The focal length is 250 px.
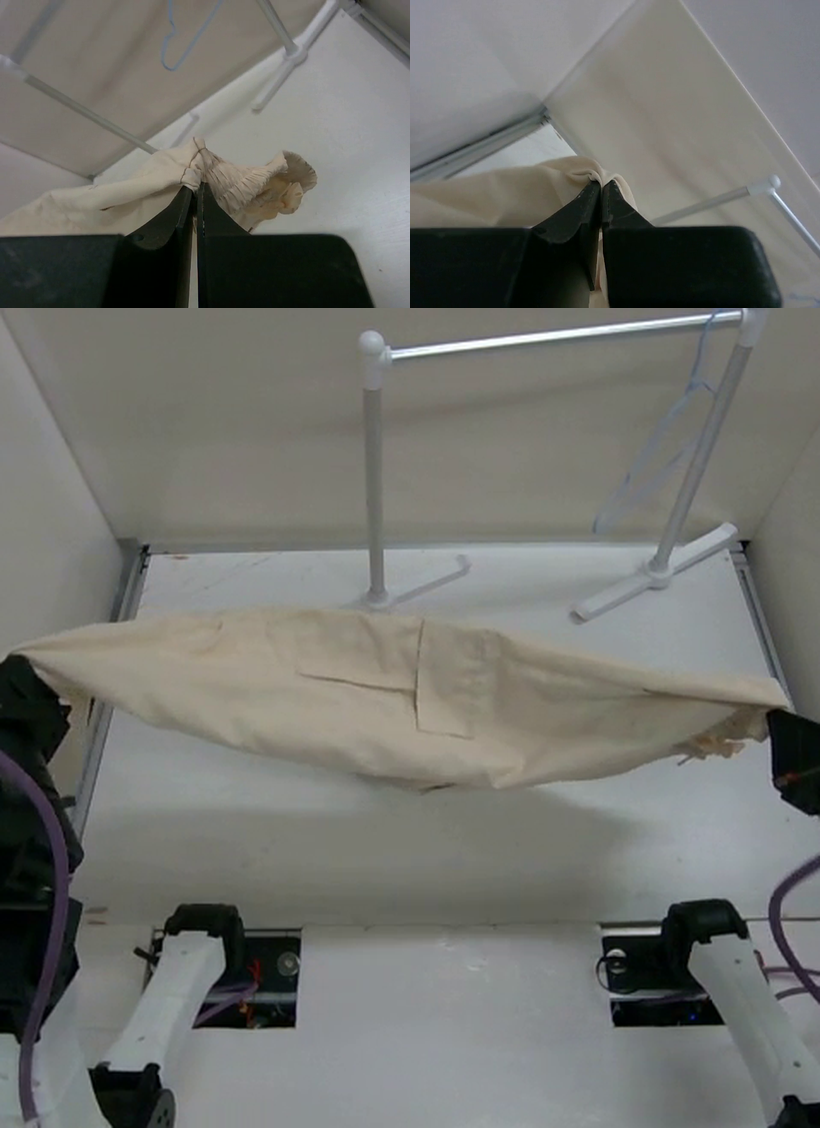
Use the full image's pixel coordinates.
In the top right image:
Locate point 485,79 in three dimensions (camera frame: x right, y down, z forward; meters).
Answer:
(-0.245, -0.146, 0.463)

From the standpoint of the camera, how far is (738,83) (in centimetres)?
63.4

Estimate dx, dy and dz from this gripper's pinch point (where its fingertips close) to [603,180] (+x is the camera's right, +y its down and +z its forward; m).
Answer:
(-0.001, -0.004, -0.013)

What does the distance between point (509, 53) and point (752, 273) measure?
1.654 ft

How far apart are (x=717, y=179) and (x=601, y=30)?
0.55 meters

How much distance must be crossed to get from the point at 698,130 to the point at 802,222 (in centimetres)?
40.2

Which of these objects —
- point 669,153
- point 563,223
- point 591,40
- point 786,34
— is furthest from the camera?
point 669,153

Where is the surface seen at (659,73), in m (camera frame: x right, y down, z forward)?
(0.121, -0.237, 0.699)

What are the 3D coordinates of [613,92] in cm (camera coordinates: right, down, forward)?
(-1.0, -20.3, 77.7)

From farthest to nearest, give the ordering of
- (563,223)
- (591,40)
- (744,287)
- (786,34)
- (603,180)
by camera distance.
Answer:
(591,40) > (786,34) > (603,180) > (563,223) > (744,287)

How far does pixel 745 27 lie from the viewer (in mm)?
591

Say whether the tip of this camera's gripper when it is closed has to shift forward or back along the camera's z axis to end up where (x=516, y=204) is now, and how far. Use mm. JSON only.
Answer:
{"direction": "forward", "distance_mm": 57}

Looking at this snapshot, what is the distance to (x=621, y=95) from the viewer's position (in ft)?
2.53

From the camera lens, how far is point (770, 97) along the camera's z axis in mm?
636

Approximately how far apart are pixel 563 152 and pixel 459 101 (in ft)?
1.33

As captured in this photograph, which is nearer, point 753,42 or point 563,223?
point 563,223

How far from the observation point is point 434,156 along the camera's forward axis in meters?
0.58

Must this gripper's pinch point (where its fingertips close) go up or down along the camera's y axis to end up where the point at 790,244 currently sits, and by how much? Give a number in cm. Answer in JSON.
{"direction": "down", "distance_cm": 25.5}

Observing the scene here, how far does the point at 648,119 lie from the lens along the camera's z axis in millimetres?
774

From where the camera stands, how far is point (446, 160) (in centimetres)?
59.4

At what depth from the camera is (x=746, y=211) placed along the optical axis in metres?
0.78

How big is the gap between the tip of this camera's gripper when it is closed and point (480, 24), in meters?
0.31

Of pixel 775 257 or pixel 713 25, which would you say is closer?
pixel 713 25

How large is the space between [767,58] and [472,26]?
0.62 metres

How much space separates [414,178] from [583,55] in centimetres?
53.0

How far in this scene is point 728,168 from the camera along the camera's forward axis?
74.4 centimetres

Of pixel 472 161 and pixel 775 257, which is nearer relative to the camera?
pixel 472 161
